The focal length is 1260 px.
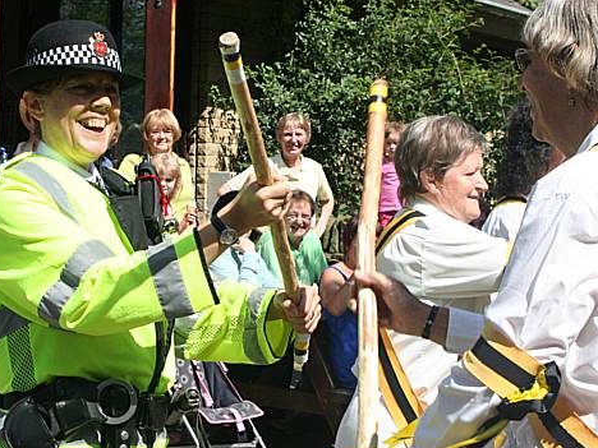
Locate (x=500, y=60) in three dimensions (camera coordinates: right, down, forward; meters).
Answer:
(2.11, -1.72, 13.26)

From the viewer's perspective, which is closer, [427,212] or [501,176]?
[427,212]

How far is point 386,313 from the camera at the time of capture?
318cm

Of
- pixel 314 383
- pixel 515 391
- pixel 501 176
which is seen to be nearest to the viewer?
pixel 515 391

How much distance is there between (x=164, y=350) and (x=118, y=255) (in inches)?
13.9

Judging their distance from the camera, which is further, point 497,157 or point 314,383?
point 497,157

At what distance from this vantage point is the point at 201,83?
11572 mm

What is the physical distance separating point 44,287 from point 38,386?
0.36m

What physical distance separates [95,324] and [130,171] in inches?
199

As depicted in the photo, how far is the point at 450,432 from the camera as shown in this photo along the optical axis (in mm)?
2533

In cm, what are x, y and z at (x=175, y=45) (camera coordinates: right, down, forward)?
(-112, -163, 1149)

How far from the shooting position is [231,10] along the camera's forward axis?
38.5 ft

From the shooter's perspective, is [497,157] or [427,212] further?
[497,157]

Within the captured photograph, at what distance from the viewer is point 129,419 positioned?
126 inches

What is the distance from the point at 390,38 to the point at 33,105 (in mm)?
8588

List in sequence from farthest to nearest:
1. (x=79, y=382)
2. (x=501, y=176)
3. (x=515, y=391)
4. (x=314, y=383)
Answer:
(x=314, y=383) > (x=501, y=176) > (x=79, y=382) > (x=515, y=391)

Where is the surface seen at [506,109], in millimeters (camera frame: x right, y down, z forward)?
(1902, -1054, 11571)

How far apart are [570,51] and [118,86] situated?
4.53 ft

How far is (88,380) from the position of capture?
320cm

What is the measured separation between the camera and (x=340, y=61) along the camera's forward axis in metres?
11.8

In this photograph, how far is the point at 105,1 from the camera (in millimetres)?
10684

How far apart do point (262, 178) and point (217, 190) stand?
695cm

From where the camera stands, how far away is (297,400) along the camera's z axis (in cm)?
758
